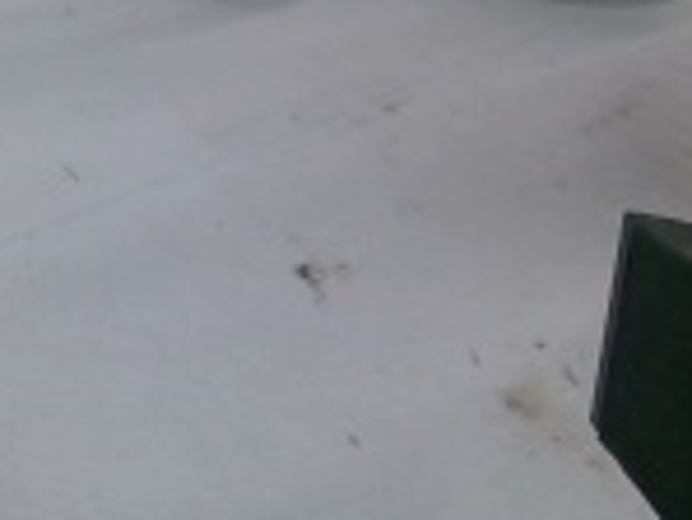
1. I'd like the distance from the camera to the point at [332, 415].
7.6 in.
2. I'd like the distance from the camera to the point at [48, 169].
8.8 in.
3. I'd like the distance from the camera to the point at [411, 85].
11.4 in.
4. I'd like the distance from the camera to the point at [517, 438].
8.0 in.
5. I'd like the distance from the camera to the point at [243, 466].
7.1 in.
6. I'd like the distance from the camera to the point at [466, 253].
9.5 in.
